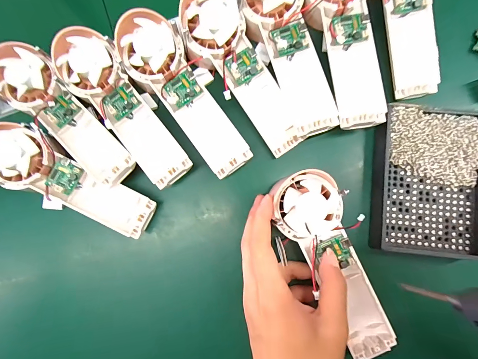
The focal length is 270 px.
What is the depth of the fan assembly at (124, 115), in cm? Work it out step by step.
Opposite edges: (61, 29), (176, 181)
Actual size: about 19.5 cm
Size in pixels = sqrt((176 - 61)^2 + (181 - 29)^2) = 191 px
Distance = focal length * actual size / size in pixels = 270 * 19.5 / 191 = 27.6 cm
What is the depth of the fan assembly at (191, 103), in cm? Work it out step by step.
Opposite edges: (126, 12), (229, 174)
Actual size: about 19.4 cm
Size in pixels = sqrt((229 - 126)^2 + (174 - 12)^2) = 192 px
Distance = focal length * actual size / size in pixels = 270 * 19.4 / 192 = 27.3 cm
